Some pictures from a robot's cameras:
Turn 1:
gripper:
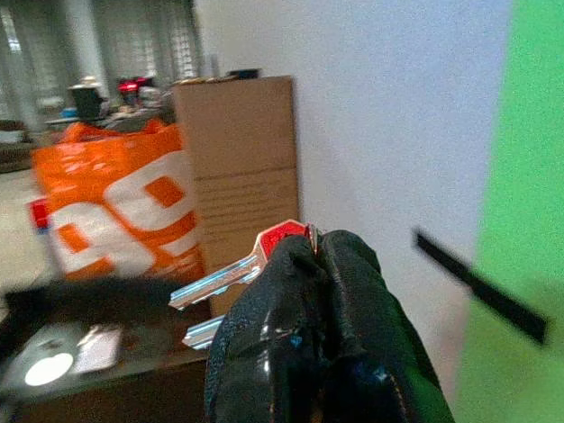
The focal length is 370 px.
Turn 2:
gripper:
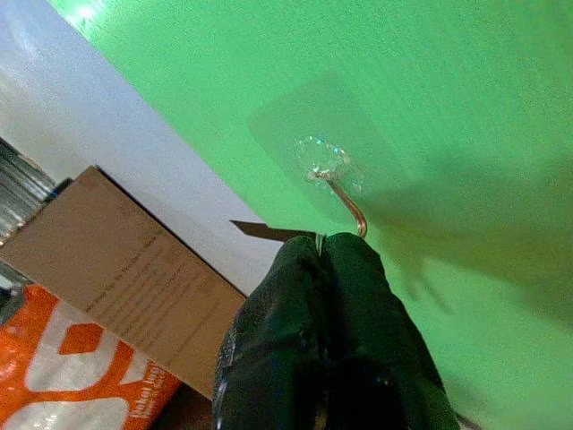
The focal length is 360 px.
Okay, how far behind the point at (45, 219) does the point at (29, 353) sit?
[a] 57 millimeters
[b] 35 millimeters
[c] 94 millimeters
c
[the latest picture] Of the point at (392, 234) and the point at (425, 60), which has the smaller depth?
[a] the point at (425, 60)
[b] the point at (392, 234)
a
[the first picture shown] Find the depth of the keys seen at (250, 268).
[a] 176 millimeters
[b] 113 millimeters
b
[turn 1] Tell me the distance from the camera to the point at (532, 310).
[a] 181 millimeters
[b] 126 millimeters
a
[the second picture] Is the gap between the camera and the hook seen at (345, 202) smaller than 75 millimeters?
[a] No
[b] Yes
a
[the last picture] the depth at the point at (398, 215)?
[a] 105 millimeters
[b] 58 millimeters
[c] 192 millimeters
a
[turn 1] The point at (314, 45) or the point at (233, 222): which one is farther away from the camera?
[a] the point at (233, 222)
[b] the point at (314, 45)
a
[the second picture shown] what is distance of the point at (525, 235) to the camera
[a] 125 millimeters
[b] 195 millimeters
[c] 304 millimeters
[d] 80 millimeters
d
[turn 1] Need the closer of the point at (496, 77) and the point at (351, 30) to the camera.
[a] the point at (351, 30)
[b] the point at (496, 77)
b
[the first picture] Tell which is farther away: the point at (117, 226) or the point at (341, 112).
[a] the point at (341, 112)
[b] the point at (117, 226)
b
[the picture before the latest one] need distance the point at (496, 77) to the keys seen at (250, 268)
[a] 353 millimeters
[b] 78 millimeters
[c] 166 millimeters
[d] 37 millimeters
c
